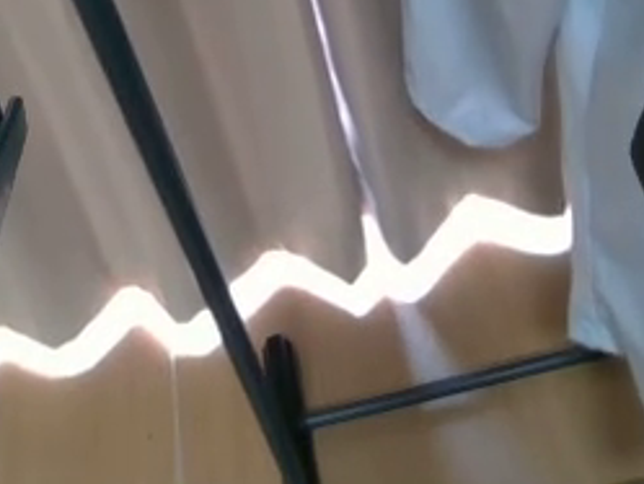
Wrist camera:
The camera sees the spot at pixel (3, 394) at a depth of 41.0 in.
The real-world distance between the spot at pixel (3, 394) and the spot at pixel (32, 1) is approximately 22.2 in.
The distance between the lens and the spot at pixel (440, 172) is 34.7 in.
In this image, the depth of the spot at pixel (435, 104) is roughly 28.8 in.
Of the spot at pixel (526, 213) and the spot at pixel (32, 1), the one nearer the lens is the spot at pixel (32, 1).
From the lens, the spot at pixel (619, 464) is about 33.9 in away.
